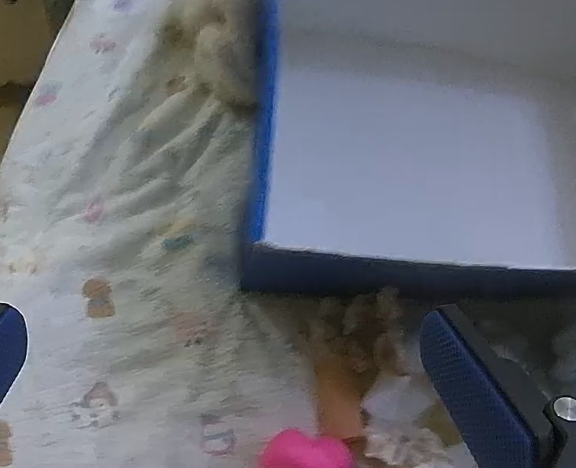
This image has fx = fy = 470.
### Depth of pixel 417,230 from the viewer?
Approximately 32.9 cm

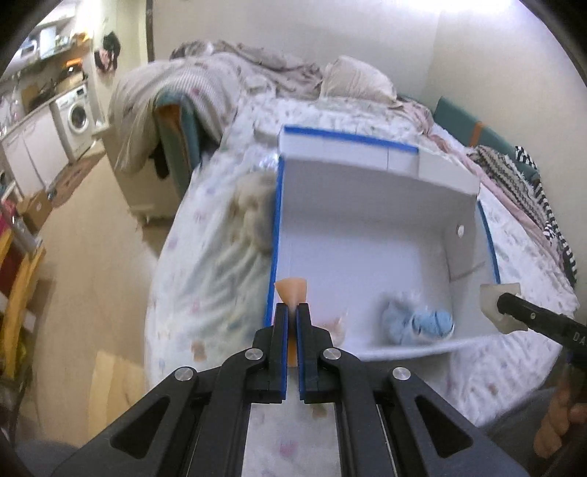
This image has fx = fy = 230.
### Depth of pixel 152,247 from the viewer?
Approximately 92.6 cm

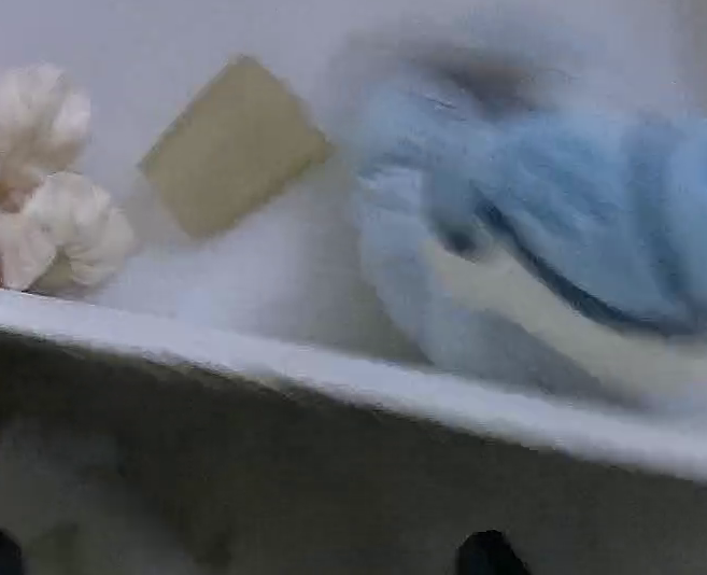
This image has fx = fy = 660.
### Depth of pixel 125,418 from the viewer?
Approximately 15.0 cm

